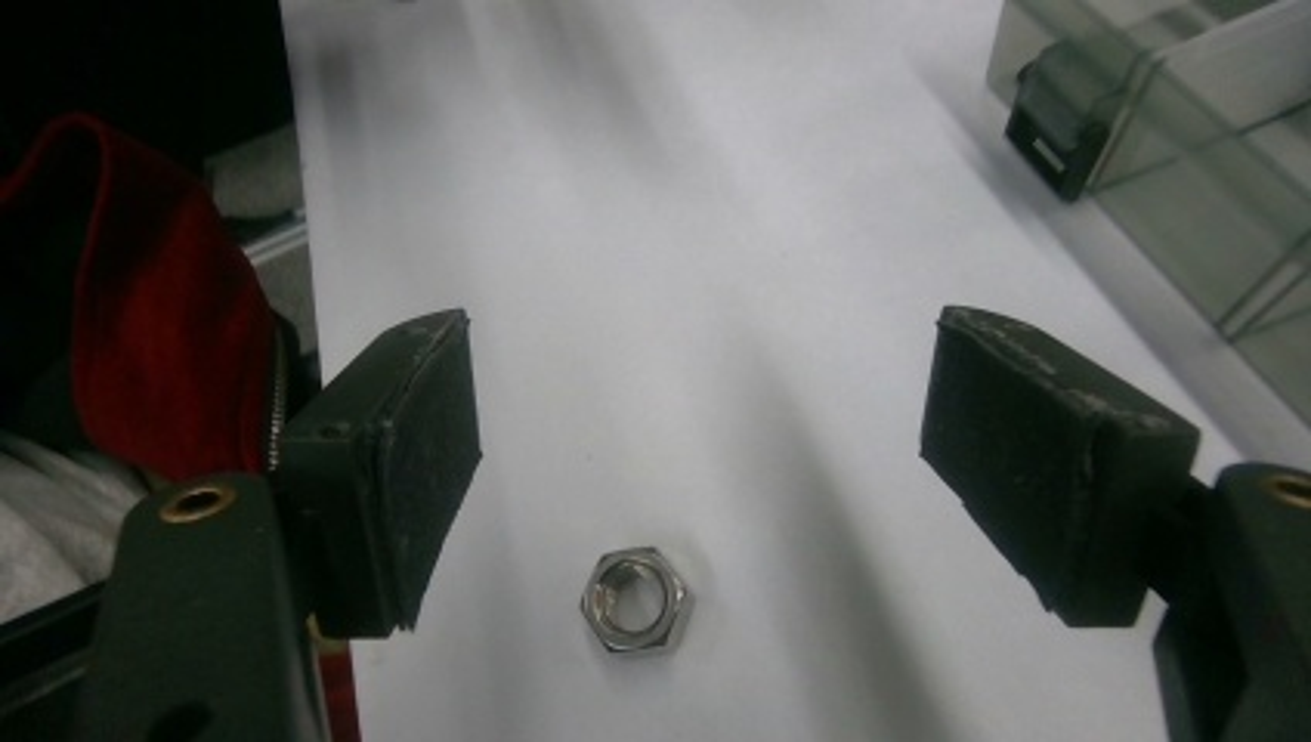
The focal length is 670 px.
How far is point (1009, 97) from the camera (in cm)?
18.7
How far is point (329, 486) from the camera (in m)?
0.068
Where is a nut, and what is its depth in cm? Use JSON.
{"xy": [629, 564], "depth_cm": 14.1}
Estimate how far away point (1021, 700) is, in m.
0.126
